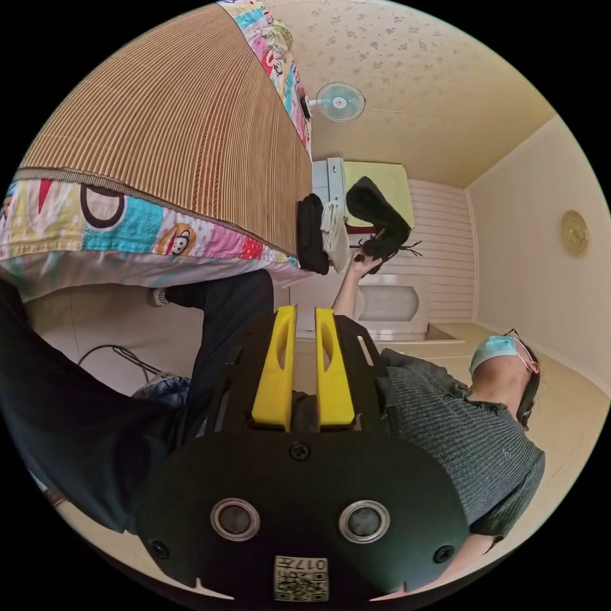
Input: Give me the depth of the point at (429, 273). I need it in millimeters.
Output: 2454 mm.
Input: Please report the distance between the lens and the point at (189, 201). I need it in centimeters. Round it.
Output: 23 cm.
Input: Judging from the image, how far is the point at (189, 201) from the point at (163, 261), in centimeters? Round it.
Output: 11 cm.
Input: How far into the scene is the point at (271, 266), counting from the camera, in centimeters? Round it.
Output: 62 cm.
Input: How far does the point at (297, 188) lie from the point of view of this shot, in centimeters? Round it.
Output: 83 cm.
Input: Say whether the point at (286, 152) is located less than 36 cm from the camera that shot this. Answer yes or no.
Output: No.
